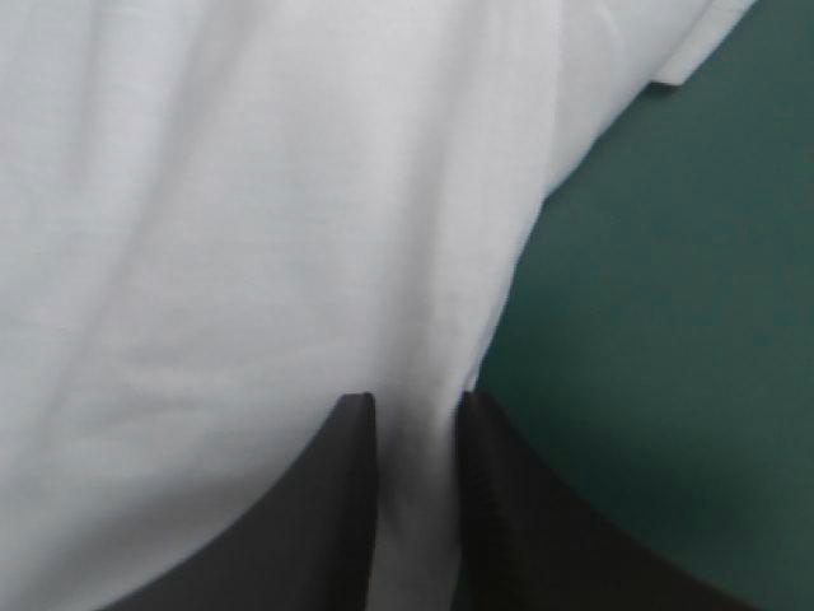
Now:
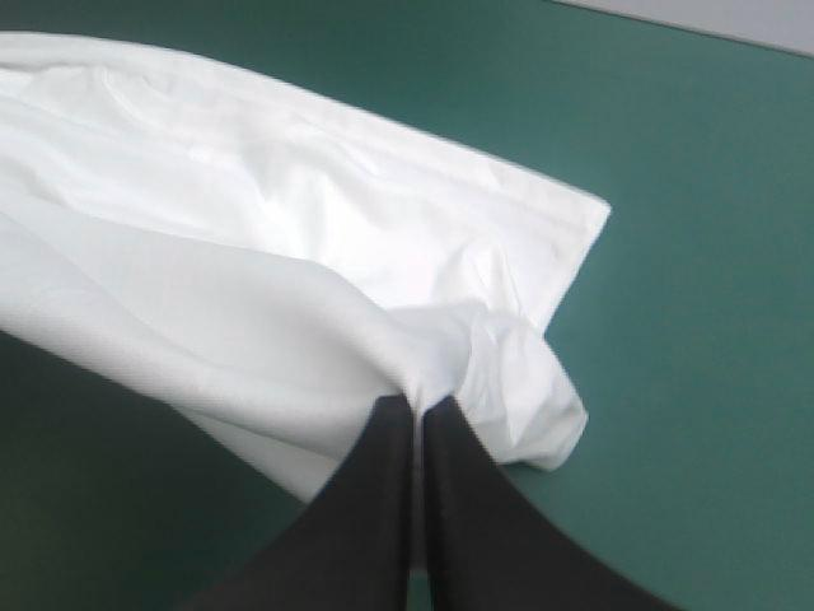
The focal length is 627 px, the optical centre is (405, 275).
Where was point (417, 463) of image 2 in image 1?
on the gripper
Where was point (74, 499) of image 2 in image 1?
out of view
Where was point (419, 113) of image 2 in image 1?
out of view
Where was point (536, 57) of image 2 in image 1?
out of view
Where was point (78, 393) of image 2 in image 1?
out of view
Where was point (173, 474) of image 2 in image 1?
out of view
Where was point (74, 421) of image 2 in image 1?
out of view
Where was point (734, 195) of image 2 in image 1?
out of view
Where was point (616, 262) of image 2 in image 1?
out of view
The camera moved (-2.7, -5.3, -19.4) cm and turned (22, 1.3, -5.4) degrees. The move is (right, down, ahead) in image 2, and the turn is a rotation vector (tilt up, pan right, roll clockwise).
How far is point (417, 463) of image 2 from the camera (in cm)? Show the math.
Same point in image 1: it moves with the camera, so can't triangulate
Depth by eye ≈ 11.0 cm
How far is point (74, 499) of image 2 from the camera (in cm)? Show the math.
Same point in image 1: out of view, so can't triangulate
Depth by eye ≈ 31.9 cm
